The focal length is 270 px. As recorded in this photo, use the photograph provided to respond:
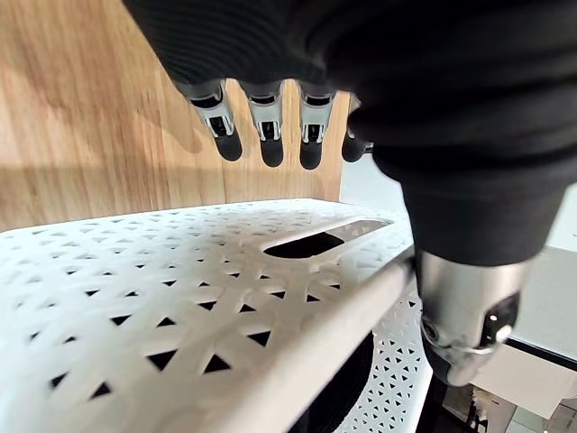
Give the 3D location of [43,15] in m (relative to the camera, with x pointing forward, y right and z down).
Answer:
(0.126, -0.120, -0.100)

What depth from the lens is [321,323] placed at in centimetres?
6.5

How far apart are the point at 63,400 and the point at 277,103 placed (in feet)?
0.416

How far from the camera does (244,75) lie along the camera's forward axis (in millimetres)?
75

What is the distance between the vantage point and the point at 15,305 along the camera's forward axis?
0.071 metres

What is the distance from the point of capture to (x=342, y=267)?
0.318ft

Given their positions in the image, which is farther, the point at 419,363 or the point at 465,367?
the point at 419,363

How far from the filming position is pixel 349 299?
75 millimetres

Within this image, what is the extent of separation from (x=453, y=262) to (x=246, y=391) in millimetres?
56

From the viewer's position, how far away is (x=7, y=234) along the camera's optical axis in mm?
117

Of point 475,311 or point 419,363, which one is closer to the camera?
point 475,311

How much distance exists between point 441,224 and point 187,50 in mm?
75

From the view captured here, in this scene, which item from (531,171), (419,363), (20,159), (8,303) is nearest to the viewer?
(531,171)

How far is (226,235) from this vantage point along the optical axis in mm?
135

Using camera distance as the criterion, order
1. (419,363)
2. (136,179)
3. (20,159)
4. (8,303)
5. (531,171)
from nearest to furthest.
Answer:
(531,171) < (8,303) < (20,159) < (136,179) < (419,363)

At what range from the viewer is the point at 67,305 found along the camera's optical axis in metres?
0.071

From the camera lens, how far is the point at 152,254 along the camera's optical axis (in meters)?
0.104

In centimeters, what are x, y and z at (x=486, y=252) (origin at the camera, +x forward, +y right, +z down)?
(6.2, 4.3, 0.6)

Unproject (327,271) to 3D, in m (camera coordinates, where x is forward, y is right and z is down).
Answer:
(0.094, 0.011, 0.016)

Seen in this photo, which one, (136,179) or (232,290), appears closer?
(232,290)

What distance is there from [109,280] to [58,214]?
0.104 m

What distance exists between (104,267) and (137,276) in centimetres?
1.6
